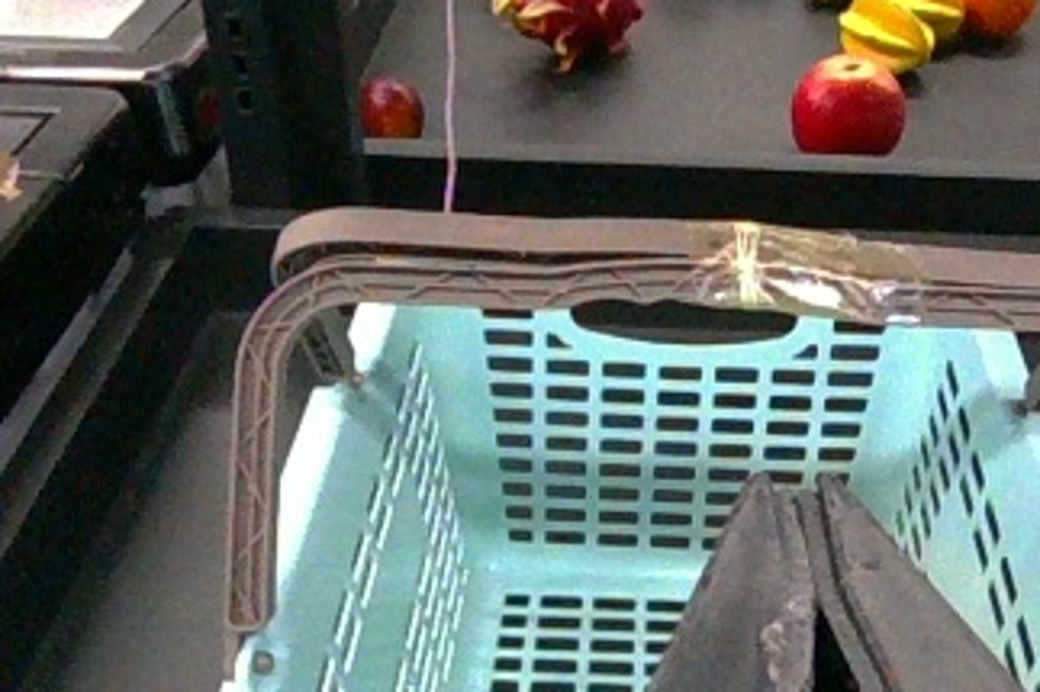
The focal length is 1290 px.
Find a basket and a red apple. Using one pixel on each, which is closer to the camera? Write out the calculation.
Basket: pixel (503, 503), depth ≈ 69.3 cm
Red apple: pixel (848, 101), depth ≈ 106.6 cm
Compare the depths: 69.3 < 106.6
Closer to the camera: basket
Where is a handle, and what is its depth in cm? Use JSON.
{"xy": [339, 255], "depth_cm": 41.0}
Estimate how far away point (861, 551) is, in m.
0.085
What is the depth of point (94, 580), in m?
0.688
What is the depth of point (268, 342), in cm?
39.1
